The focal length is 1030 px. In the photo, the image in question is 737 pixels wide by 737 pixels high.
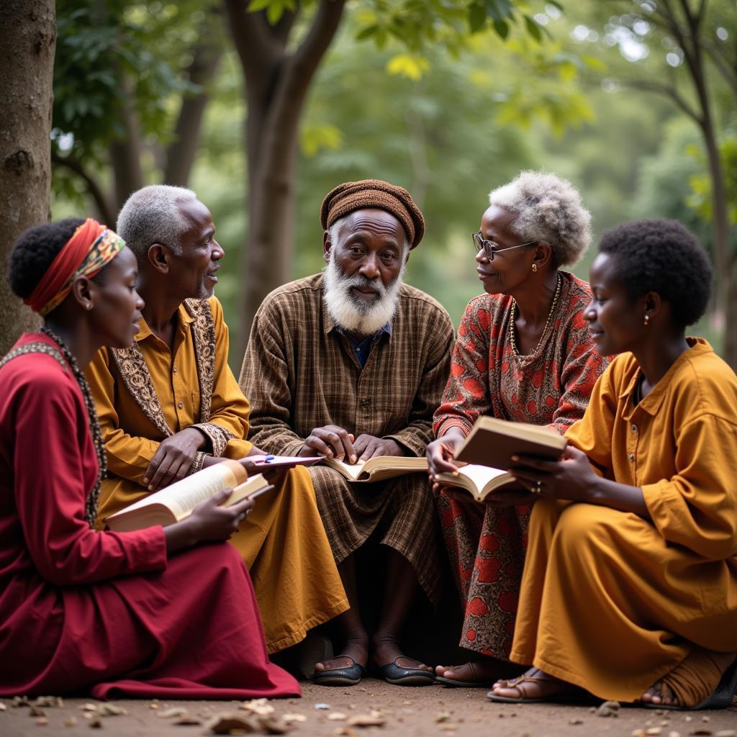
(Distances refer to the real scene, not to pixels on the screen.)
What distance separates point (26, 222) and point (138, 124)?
6576 mm

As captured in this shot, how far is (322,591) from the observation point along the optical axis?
182 inches

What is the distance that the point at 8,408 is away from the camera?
353 centimetres

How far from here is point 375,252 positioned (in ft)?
17.8

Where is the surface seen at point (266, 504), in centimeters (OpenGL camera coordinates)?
(-46, -61, -463)

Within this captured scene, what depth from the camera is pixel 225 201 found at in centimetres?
2733

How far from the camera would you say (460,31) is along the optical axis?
341 inches

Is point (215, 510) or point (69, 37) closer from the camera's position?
point (215, 510)

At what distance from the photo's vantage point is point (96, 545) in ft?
11.8

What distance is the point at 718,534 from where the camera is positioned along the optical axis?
3822 mm

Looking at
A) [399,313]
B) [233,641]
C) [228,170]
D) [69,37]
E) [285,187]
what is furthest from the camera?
[228,170]

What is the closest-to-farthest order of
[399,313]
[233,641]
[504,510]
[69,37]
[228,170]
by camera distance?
[233,641] < [504,510] < [399,313] < [69,37] < [228,170]

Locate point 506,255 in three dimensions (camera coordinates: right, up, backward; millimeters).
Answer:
(664, 542, -4977)

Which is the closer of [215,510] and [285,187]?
[215,510]

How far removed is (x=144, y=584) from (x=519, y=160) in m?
26.3

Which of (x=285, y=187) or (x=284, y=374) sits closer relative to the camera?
(x=284, y=374)

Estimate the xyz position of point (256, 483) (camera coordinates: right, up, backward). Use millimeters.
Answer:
(-440, -452, -4066)

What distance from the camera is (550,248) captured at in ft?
16.4

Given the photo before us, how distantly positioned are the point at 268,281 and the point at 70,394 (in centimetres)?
609

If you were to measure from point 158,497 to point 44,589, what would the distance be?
52 centimetres

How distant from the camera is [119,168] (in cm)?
1058

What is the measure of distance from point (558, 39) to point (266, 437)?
9.24 meters

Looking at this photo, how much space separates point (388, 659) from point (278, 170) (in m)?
5.81
